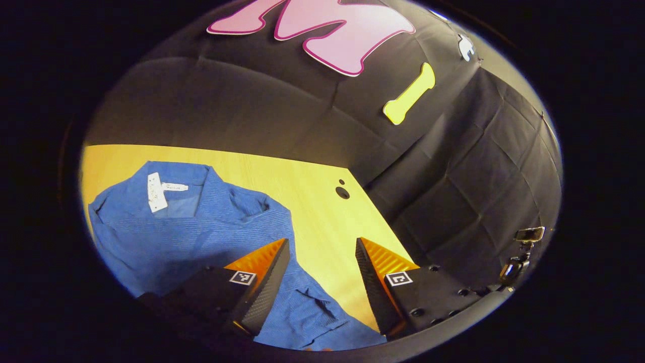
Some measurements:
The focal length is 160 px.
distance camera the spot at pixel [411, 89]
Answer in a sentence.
Measured from the camera, the spot at pixel [411, 89] is 37.1 centimeters away.
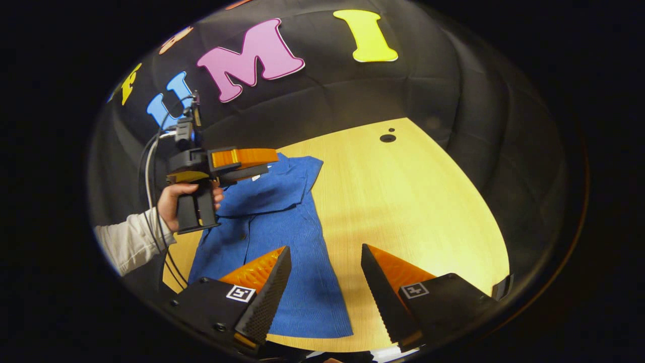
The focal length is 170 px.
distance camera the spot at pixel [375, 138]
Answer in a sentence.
Measured from the camera, the spot at pixel [375, 138] is 51.1 centimeters away.
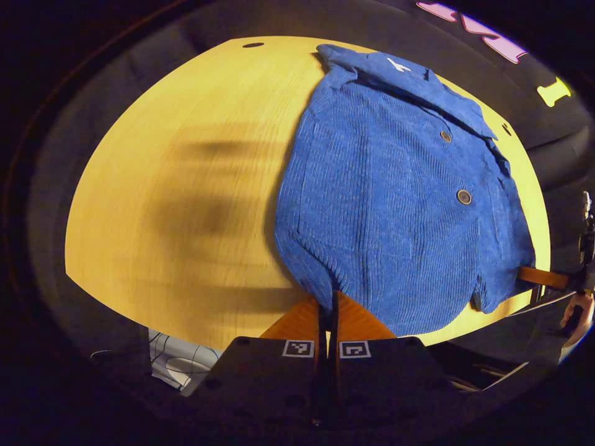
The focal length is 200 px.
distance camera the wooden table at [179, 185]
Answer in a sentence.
Measured from the camera, the wooden table at [179, 185] is 17.4 centimeters away.
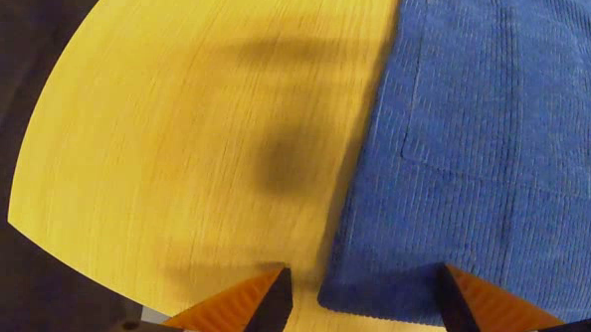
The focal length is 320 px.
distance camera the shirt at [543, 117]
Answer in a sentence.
Measured from the camera, the shirt at [543, 117] is 13.7 centimeters away.
